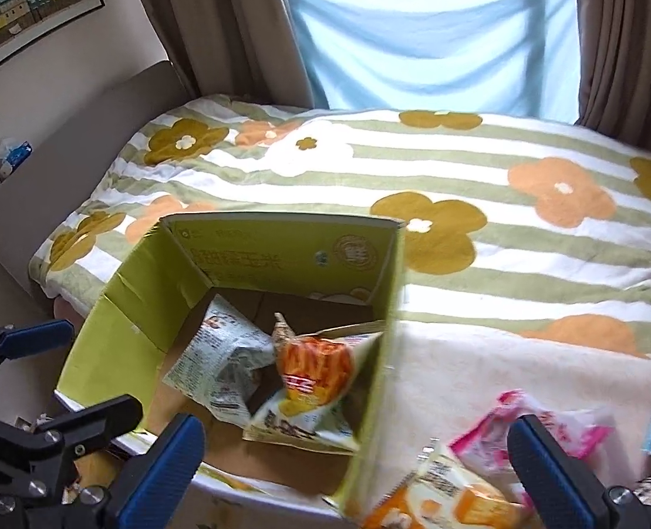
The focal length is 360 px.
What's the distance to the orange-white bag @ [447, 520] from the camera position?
20.4 cm
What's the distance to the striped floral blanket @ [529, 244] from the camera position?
66.8 cm
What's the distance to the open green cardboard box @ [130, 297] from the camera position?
38.6 cm
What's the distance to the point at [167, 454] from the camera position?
8.5 cm
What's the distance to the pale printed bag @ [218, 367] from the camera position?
32.8 cm
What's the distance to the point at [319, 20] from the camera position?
123.5 cm
